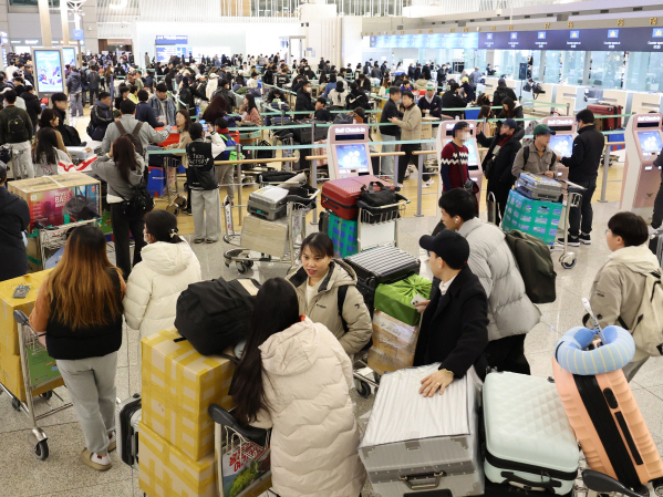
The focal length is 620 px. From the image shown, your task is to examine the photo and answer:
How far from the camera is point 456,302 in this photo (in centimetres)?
295

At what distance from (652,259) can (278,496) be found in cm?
241

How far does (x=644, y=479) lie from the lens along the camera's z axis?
90.4 inches

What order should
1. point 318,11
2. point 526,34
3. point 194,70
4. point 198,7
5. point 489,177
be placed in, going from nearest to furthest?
point 489,177 < point 526,34 < point 194,70 < point 318,11 < point 198,7

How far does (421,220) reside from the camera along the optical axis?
8540 millimetres

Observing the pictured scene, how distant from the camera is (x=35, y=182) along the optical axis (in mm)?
5119

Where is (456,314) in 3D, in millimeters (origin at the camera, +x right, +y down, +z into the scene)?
(600, 319, 2969)

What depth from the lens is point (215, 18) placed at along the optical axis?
45617 millimetres

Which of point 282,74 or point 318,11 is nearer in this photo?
point 282,74

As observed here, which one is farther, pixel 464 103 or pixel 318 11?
pixel 318 11

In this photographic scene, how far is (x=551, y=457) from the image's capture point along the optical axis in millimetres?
2292

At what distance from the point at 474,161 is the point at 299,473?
6144mm

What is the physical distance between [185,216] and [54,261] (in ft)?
12.0

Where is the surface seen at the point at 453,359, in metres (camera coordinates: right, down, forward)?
(0.54, 0.49, 2.75)

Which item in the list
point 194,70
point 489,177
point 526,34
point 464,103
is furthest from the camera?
point 194,70

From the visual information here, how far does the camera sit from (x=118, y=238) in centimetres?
611

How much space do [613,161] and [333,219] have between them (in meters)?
9.08

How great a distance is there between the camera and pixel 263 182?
258 inches

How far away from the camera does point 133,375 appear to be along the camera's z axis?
4510 millimetres

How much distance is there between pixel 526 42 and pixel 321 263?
16.3 metres

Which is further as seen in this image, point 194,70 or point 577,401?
point 194,70

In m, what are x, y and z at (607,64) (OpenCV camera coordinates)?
(7.41, -4.94, 16.65)

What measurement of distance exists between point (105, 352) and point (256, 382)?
1209 mm
